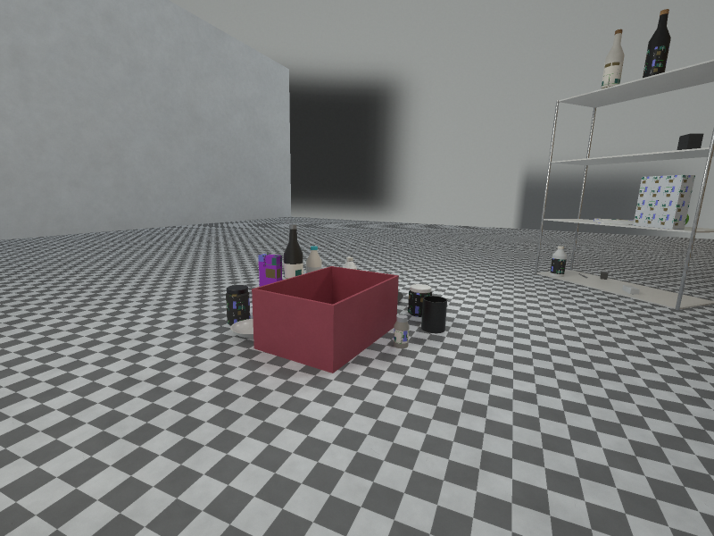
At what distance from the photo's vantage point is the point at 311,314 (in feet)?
2.801

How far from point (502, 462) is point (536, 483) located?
56 mm

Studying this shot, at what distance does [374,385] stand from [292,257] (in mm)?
715

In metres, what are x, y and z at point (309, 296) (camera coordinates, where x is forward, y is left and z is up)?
(1.158, 0.156, -0.092)

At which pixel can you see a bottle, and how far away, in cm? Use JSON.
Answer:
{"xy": [401, 332], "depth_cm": 98.8}

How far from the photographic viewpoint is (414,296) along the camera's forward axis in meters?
1.251

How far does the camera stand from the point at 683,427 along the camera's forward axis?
0.677 metres

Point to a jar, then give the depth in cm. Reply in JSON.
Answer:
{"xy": [418, 298], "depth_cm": 124.6}

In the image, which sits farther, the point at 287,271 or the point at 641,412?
the point at 287,271

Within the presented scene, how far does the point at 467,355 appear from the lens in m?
0.961

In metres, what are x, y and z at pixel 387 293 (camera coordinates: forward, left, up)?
(1.080, -0.094, -0.078)

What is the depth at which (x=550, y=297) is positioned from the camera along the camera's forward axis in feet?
5.075

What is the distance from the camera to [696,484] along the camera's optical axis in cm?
54.0

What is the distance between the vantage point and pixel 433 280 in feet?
5.936

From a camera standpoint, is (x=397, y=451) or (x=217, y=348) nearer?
(x=397, y=451)

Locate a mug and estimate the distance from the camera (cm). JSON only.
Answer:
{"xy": [434, 314], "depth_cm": 110.3}

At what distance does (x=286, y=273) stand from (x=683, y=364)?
49.55 inches

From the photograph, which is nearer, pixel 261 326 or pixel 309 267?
pixel 261 326

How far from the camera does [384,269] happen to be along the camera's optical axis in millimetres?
2067

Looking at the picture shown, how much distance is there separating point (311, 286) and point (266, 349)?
0.282 metres
